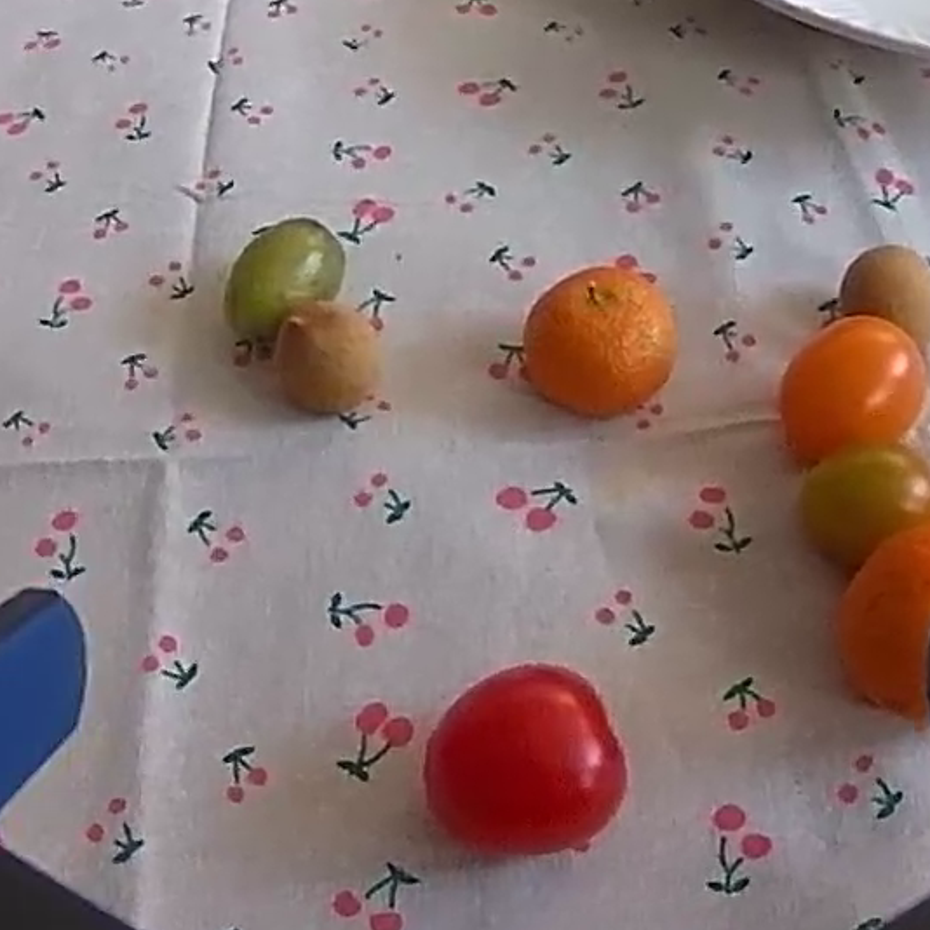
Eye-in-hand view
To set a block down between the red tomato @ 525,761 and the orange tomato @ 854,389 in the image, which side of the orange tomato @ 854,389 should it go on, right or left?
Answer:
left
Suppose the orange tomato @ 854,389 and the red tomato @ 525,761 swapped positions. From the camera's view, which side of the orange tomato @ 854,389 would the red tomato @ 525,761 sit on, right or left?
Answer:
right
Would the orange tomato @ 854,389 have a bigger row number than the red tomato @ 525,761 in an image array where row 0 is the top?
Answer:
no
